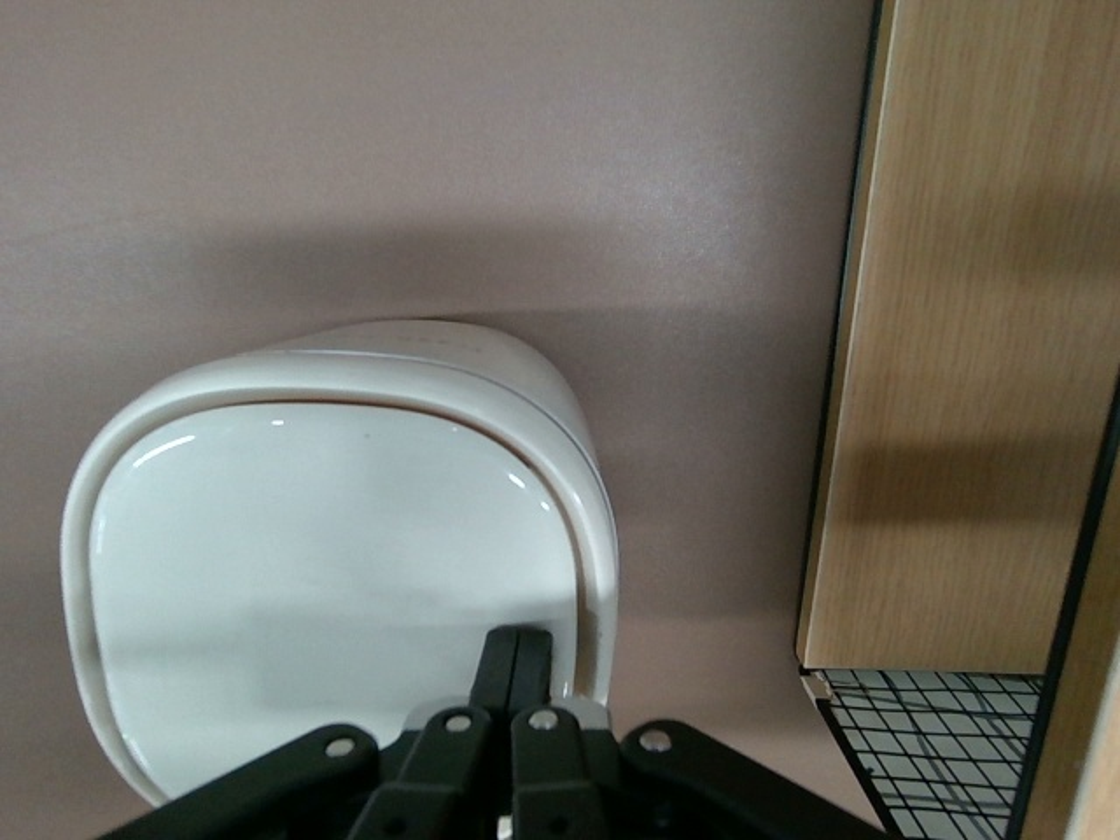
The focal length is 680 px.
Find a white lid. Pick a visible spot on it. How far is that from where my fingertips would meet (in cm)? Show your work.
Where the fingertips would meet: at (525, 653), depth: about 15.5 cm
White lid: at (301, 532), depth: about 15.3 cm
Ahead = object depth - fingertip depth = 15.3 - 15.5 = -0.2 cm
Right of the fingertips: about -5.1 cm
Down from the fingertips: about -2.8 cm
Straight-line distance = sqrt(ahead^2 + right^2 + down^2) = sqrt((-0.2)^2 + (-5.1)^2 + (-2.8)^2) = 5.8 cm
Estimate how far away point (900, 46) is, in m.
0.235
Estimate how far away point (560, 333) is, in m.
0.281
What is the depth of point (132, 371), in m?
0.283
